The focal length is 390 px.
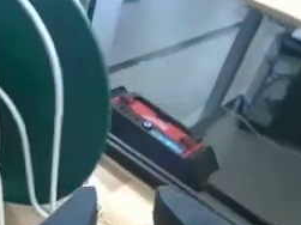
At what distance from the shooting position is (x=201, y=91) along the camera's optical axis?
260.3 cm

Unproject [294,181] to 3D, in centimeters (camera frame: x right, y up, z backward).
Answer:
(73.4, -36.0, -210.4)

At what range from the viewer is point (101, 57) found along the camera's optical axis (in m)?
0.303

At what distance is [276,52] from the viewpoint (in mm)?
2188

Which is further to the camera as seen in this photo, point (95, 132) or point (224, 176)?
point (224, 176)

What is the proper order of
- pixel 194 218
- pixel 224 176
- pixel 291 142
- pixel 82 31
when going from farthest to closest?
pixel 291 142, pixel 224 176, pixel 82 31, pixel 194 218

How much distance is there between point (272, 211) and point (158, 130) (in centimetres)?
79.1

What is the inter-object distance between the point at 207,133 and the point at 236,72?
14.56 inches

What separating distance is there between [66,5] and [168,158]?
1100 mm

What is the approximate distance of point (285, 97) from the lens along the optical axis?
224.9 centimetres

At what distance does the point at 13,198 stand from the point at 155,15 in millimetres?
3288

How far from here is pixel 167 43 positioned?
3.069 meters

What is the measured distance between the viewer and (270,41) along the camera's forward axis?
2.230 m

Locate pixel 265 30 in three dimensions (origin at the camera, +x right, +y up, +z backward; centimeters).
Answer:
(60.5, 43.6, -221.0)

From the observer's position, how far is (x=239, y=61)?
218.5 cm

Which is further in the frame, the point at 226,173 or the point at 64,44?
the point at 226,173

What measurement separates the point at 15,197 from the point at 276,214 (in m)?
1.699

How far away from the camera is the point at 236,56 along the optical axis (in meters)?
2.173

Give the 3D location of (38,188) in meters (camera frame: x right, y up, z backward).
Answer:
(-0.101, -0.069, -0.340)

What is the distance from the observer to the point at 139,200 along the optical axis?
1.549 feet

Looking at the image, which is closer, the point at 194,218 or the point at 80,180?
the point at 194,218

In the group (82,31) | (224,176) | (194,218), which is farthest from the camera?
(224,176)

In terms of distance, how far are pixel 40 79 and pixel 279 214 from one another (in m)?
1.765
